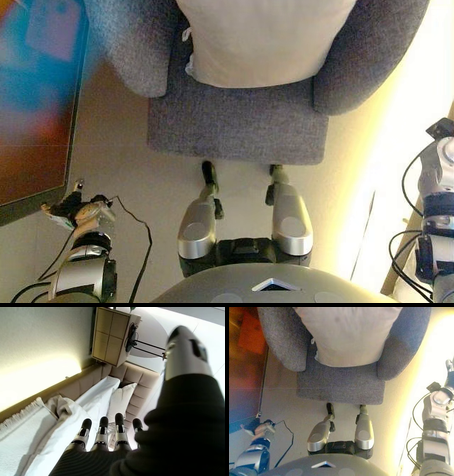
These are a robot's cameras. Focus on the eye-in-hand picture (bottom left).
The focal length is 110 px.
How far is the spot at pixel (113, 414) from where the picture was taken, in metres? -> From where the picture was taken, the spot at pixel (113, 414) is about 1.471 m away.
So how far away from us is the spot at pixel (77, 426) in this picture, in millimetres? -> The spot at pixel (77, 426) sits 633 mm from the camera.
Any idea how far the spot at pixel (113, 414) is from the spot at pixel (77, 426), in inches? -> The segment joining the spot at pixel (113, 414) and the spot at pixel (77, 426) has a length of 34.3 in.
